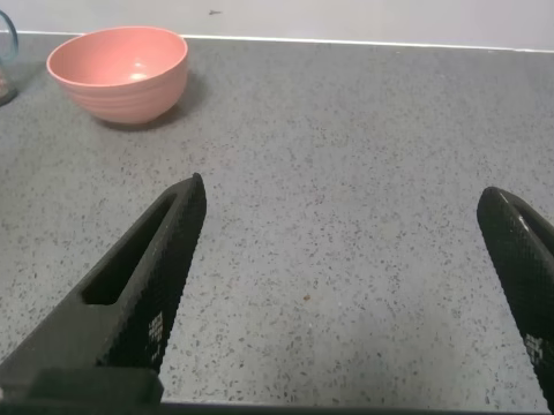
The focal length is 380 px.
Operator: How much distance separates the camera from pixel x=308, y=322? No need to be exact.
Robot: approximately 27 cm
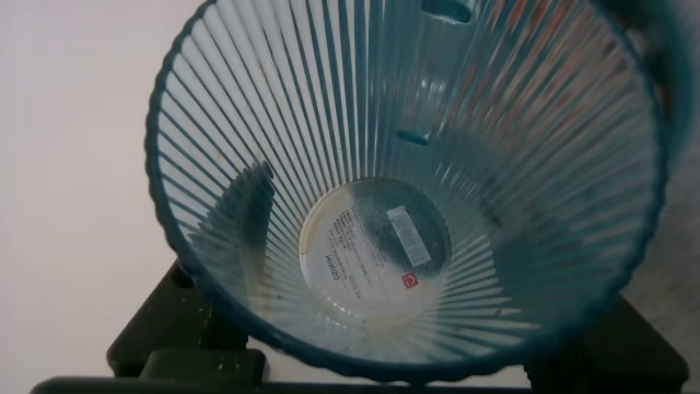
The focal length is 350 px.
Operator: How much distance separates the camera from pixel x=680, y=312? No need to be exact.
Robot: approximately 19 cm
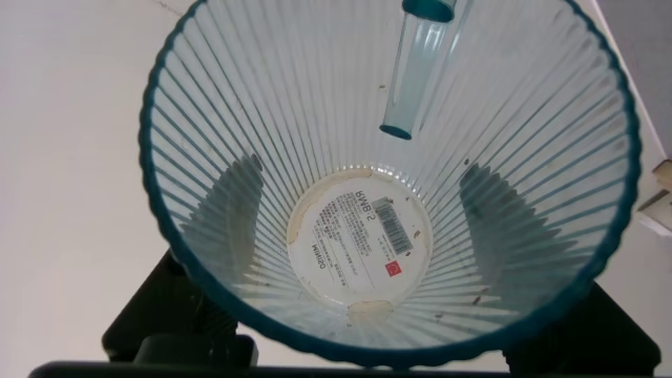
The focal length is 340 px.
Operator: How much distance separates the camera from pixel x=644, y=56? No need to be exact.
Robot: approximately 38 cm
